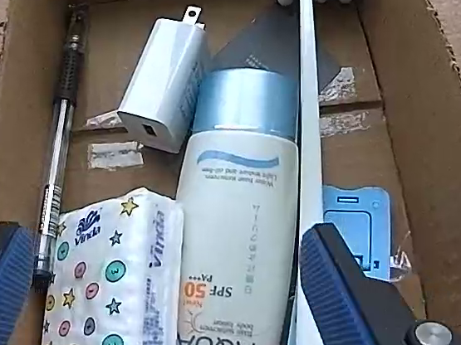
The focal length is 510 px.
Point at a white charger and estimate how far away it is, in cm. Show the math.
Pixel: (165, 83)
Edges: (138, 63), (197, 86)
Span in pixels = sqrt((197 - 138)^2 + (86 - 63)^2) = 63 px
Physical span: about 2.6 cm
Depth = focal length * physical span / span in pixels = 510 * 2.6 / 63 = 21.0 cm
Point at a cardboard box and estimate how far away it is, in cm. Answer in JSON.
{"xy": [12, 63], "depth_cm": 20.2}
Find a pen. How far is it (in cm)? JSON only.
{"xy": [57, 153], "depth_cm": 21.7}
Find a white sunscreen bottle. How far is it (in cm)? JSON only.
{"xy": [232, 269], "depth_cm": 17.0}
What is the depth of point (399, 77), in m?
0.207
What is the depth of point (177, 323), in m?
0.161
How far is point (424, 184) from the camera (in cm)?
18.6
